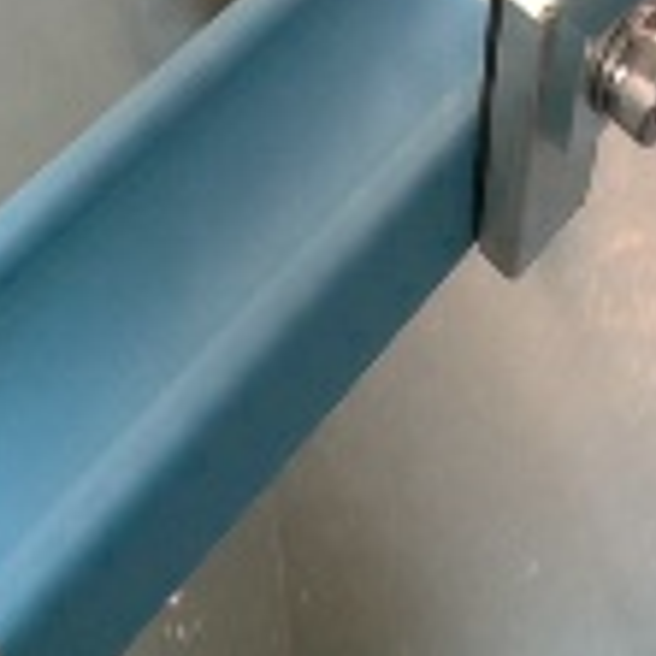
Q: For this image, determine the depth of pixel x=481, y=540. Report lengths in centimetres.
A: 21.4 cm
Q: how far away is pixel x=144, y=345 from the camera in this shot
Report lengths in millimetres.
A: 122 mm
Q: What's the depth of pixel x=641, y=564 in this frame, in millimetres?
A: 208 mm
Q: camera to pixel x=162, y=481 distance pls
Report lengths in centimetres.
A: 11.8 cm
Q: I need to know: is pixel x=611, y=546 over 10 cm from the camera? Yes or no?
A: yes
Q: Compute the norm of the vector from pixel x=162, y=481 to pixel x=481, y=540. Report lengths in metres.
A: 0.113 m
